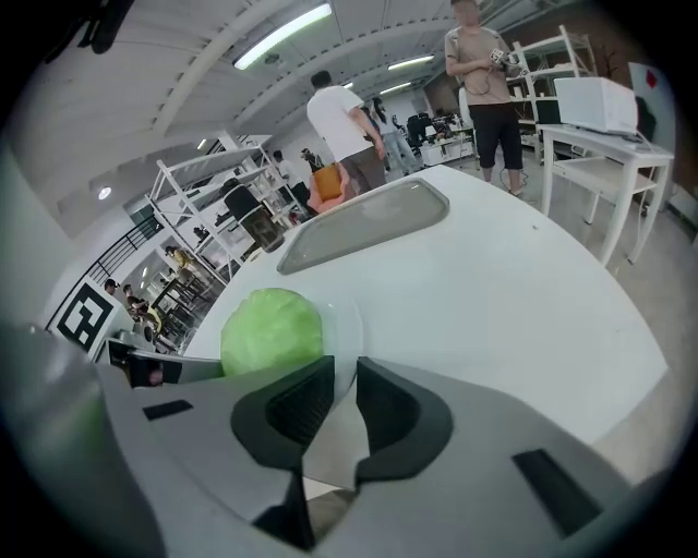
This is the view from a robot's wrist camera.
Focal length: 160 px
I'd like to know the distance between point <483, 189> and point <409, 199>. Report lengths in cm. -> ~14.5 centimetres
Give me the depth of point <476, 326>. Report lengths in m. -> ~0.110 metres
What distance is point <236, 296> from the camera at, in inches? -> ~15.8 inches
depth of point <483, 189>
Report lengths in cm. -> ~22.6 centimetres
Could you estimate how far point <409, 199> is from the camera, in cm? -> ~31.2 centimetres
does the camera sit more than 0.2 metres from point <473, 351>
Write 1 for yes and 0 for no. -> 0
